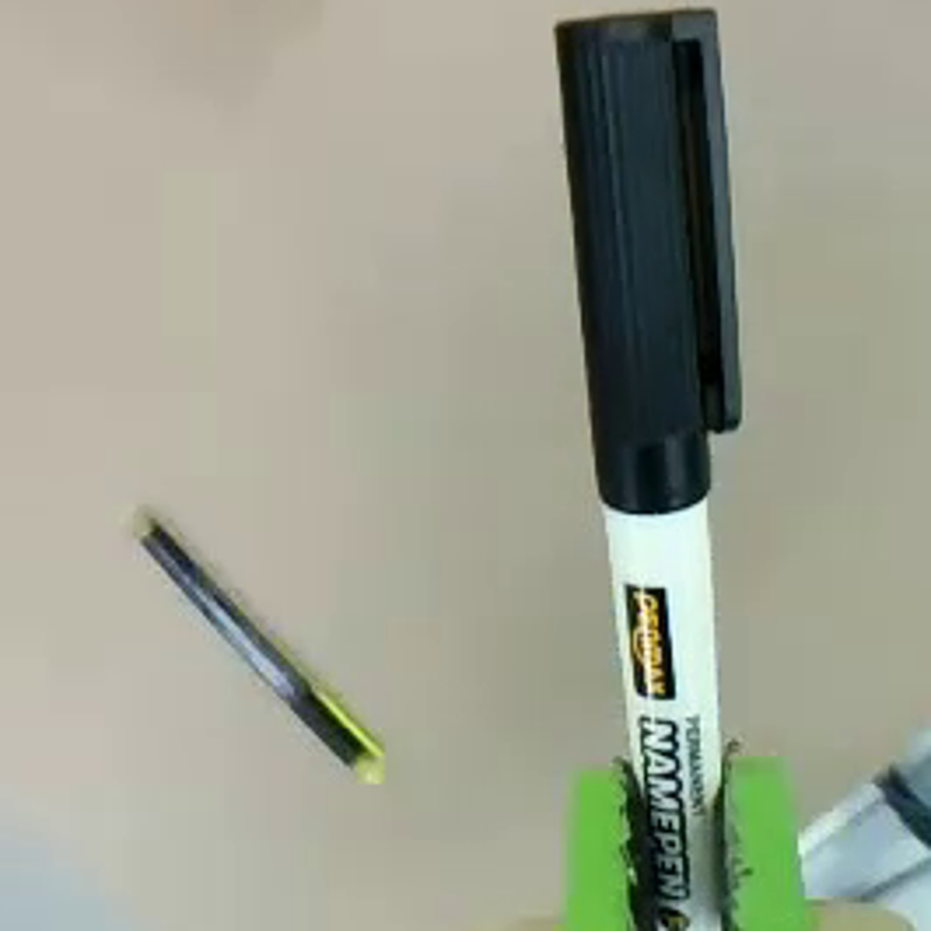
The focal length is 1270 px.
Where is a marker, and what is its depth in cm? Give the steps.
Position in the image: (316, 708)
Opposite edges: (137, 527), (384, 774)
Size in the image = sqrt((384 - 137)**2 + (774 - 527)**2) = 349 px
True size ~ 13.8 cm
Depth = focal length * true size / size in the image = 1270 * 13.8 / 349 = 50.2 cm
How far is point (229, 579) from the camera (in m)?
0.47
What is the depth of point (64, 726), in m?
0.50
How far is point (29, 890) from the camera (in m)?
1.73
